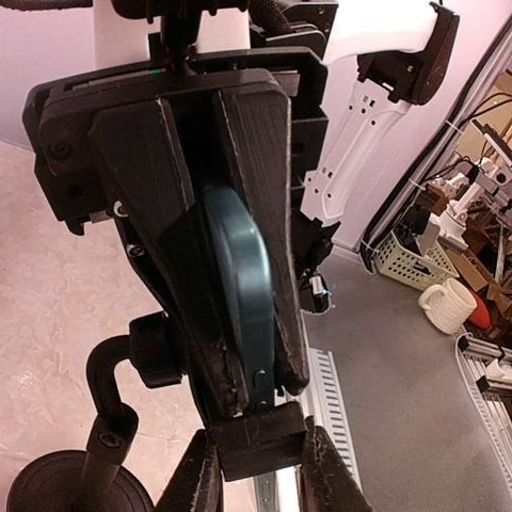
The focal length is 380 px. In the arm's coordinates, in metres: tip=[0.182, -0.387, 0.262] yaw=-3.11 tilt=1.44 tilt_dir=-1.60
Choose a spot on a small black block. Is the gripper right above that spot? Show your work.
Small black block: at (255, 440)
Going straight down, the gripper lands at: (259, 443)
Offset right in the image ≈ -0.005 m
Offset up in the image ≈ -0.005 m
Image right, in the arm's axes = (cos(yaw), sin(yaw)) = (cos(-3.11), sin(-3.11)) = (-1.000, -0.032)
Image up, in the arm's axes = (-sin(yaw), cos(yaw)) = (0.032, -1.000)
Move = offset right × image right + offset up × image up = -0.005 × (-1.000, -0.032) + (-0.005) × (0.032, -1.000) = (0.005, 0.005) m
New position = tip + move = (0.182, -0.387) + (0.005, 0.005) = (0.187, -0.382) m
Length of the move = √(0.005² + 0.005²) = 0.007 m
Lined up (within 0.02 m)? 0.007 < 0.02, so yes
